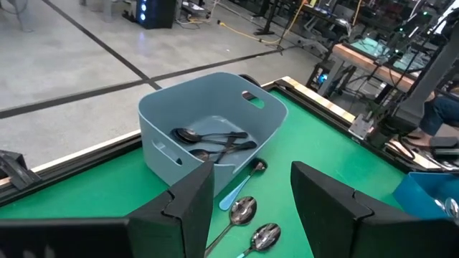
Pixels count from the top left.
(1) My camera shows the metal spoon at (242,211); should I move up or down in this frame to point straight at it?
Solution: down
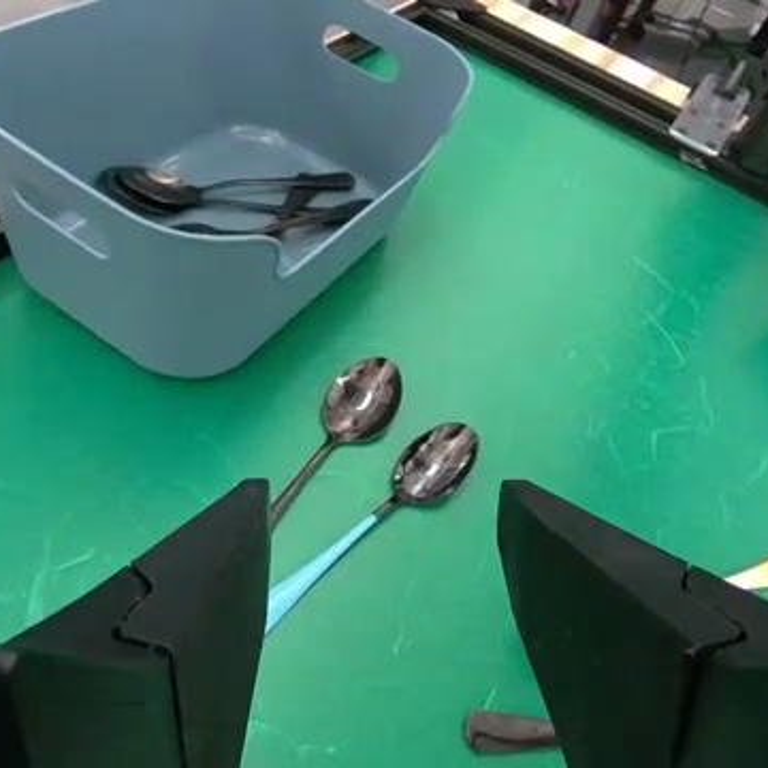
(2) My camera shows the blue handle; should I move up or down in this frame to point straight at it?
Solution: down
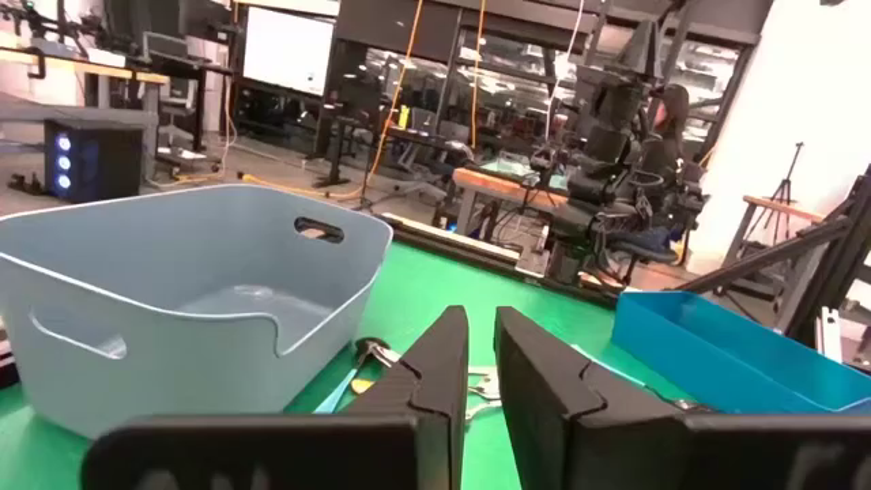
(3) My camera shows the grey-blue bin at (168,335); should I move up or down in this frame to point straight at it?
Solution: down
